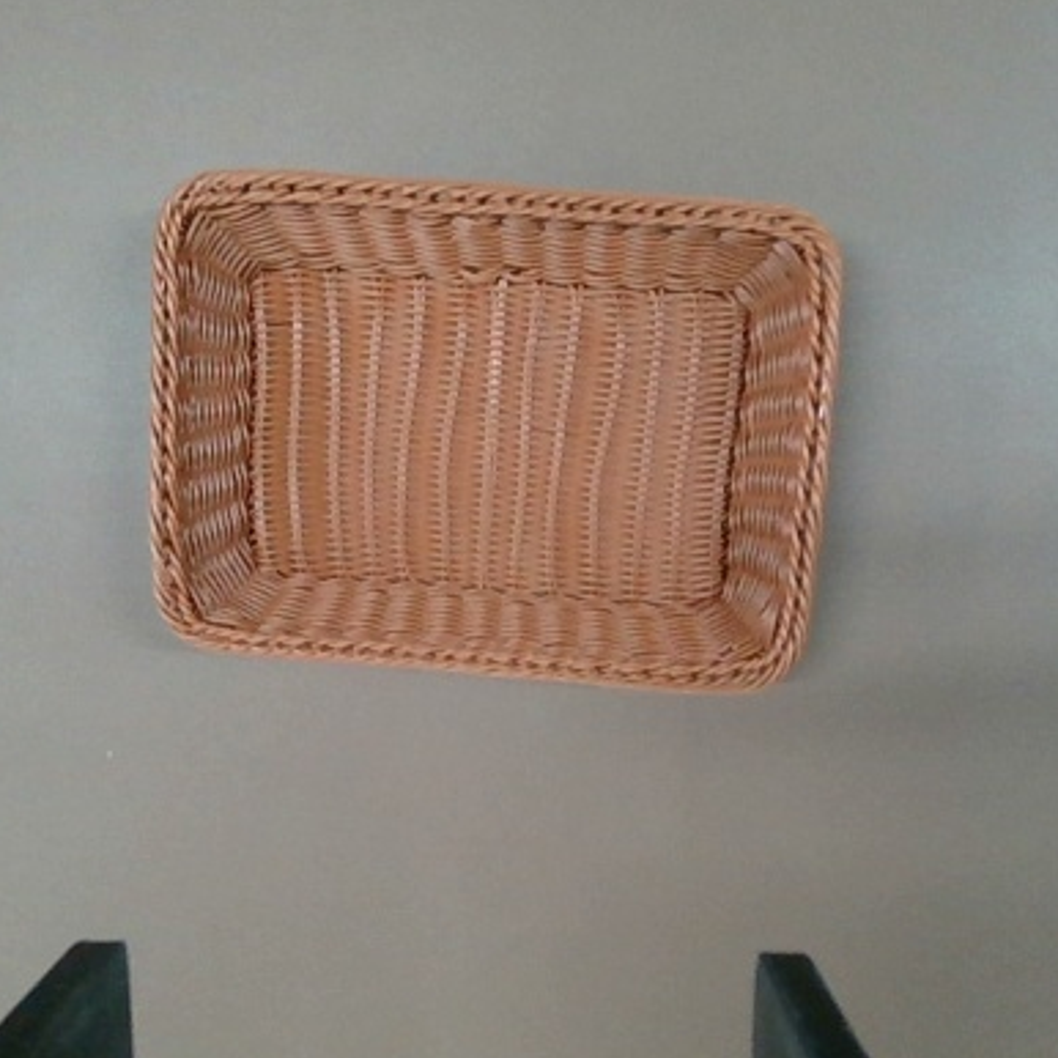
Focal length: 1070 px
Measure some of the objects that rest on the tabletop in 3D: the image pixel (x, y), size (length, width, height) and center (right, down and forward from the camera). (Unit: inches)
brown wicker basket: [450, 426], [13.5, 9.6, 2.4], [-0.9, -2.0, 22.6] in

